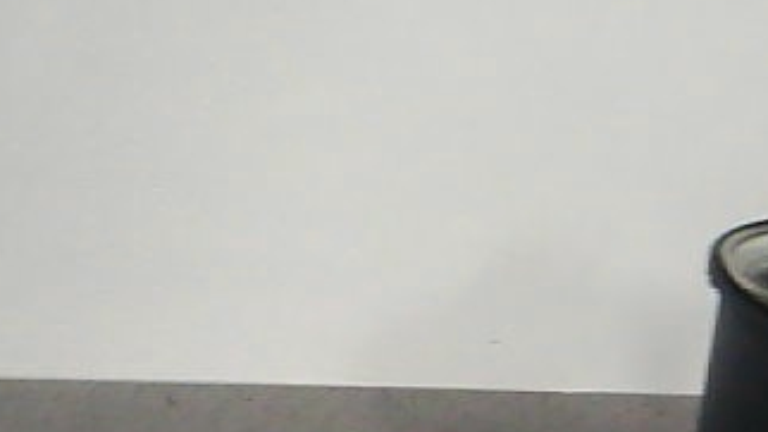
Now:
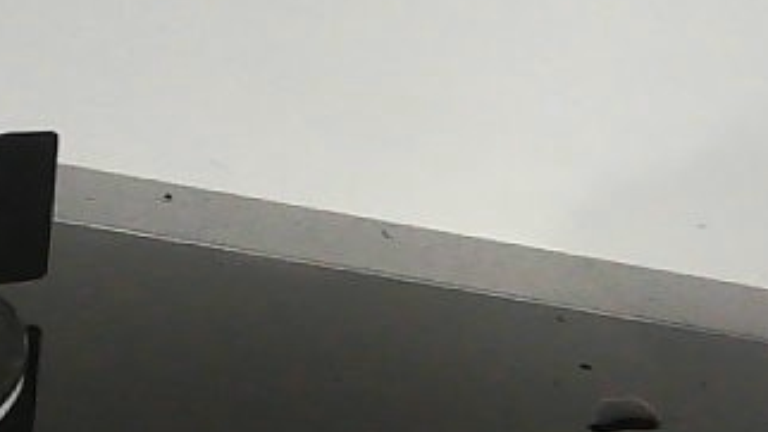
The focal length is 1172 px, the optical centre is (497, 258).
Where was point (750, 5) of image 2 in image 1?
[509, 129]
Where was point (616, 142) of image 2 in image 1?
[397, 274]
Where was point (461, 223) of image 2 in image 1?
[251, 373]
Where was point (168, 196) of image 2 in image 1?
out of view
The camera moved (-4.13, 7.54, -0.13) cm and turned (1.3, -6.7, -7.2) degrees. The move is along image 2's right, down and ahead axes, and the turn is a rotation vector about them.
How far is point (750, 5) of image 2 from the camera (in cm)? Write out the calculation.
In image 1: (509, 129)
Lens distortion: small
Without the rotation = (509, 129) rotated by (-1.3, 6.7, 7.2) degrees = (661, 166)
Shift in y = 166 - 5 = 161 px
Pixels from centre = 166 - 258 = -92 px
Depth = (focal length × move down - pixels from centre × move ahead) / shift = (1172 × 7.54 - (-92) × (-0.13)) / 161 = (8836.88 - 11.96) / 161 = 8824.92 / 161 = 54.8 cm
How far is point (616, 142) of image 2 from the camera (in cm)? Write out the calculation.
In image 1: (397, 274)
Lens distortion: small
Without the rotation = (397, 274) rotated by (-1.3, 6.7, 7.2) degrees = (531, 296)
Shift in y = 296 - 142 = 154 px
Pixels from centre = 296 - 258 = 38 px
Depth = (focal length × move down - pixels from centre × move ahead) / shift = (1172 × 7.54 - 38 × (-0.13)) / 154 = (8836.88 - (-4.94)) / 154 = 8841.82 / 154 = 57.4 cm
